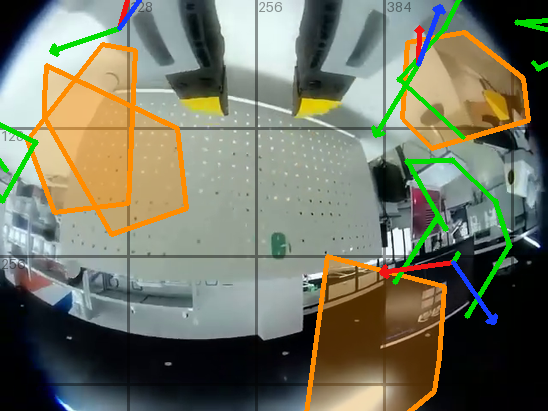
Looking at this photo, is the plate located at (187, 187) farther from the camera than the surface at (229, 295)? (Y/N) N
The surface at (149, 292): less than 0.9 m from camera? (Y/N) N
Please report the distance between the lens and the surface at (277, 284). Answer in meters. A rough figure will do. Approximately 2.6 m.
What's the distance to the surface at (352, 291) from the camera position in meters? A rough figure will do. Around 3.9 m.
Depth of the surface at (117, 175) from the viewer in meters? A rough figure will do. 0.2 m from the camera.
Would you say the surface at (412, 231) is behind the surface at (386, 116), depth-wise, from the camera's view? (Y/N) Y
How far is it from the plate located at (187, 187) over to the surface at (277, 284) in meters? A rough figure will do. Roughly 2.7 m in a straight line.
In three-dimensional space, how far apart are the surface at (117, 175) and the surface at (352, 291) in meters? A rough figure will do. About 5.2 m, straight-line.
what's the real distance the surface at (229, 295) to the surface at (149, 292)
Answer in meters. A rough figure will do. It comes to 1.2 m.
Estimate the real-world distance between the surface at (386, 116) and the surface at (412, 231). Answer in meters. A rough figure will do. roughly 0.5 m
